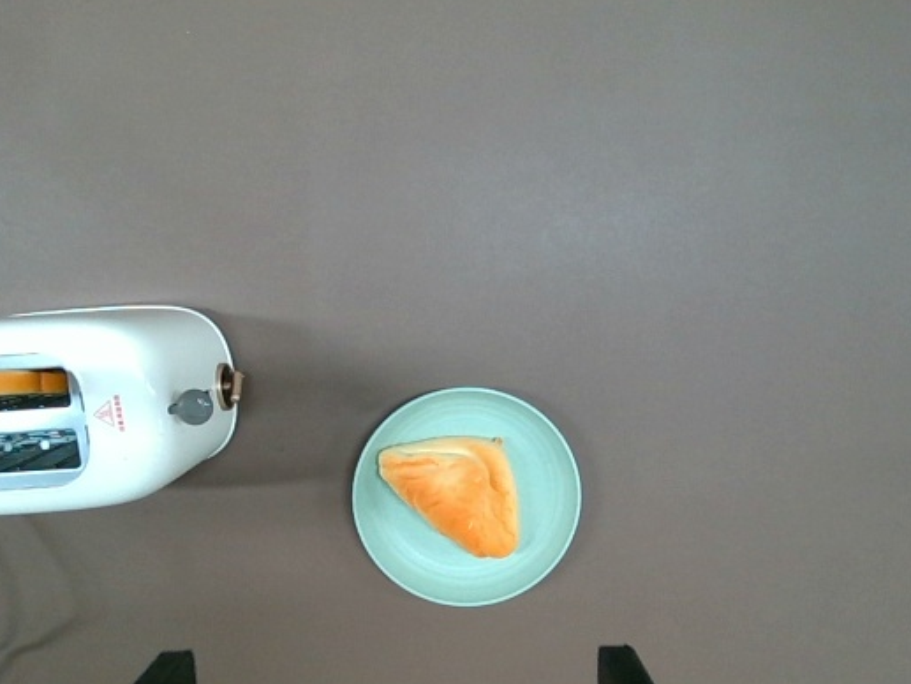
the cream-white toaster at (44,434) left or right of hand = Left.
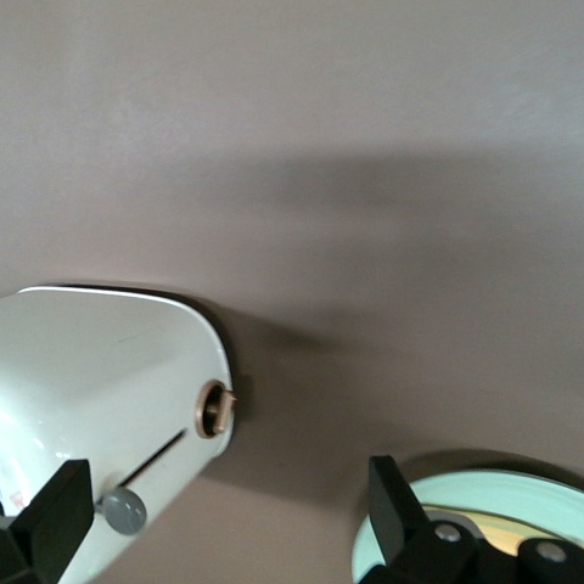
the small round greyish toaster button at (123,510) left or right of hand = Left.
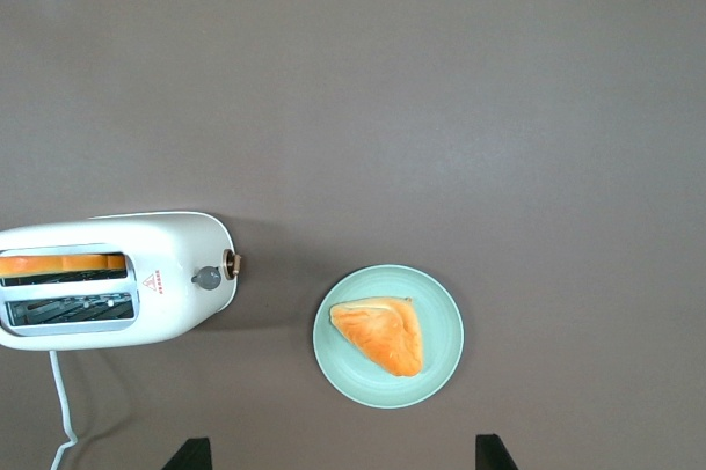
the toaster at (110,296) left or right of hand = Left.
